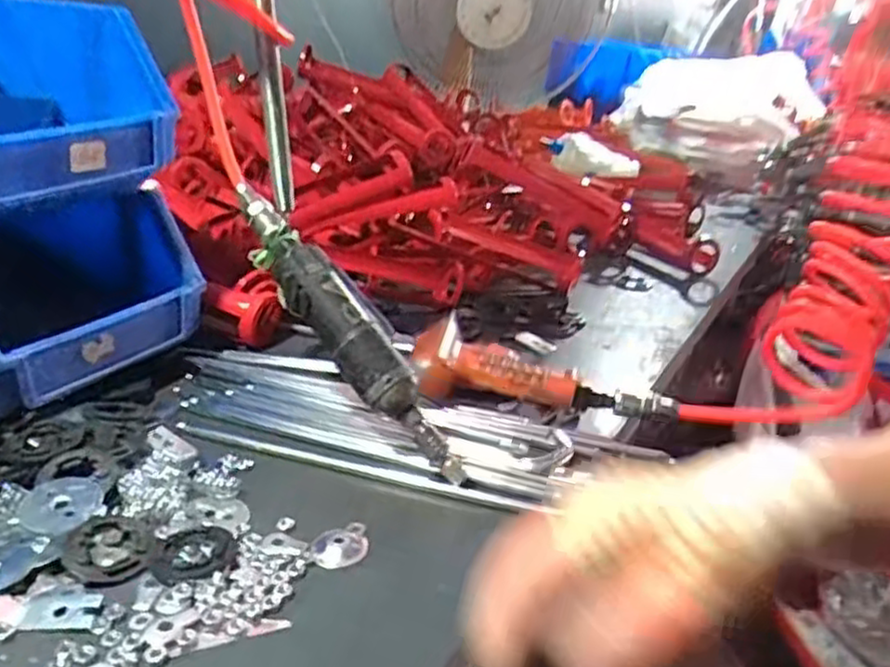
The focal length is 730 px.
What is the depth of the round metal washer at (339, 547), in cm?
44.1
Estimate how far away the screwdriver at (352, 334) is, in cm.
51.9
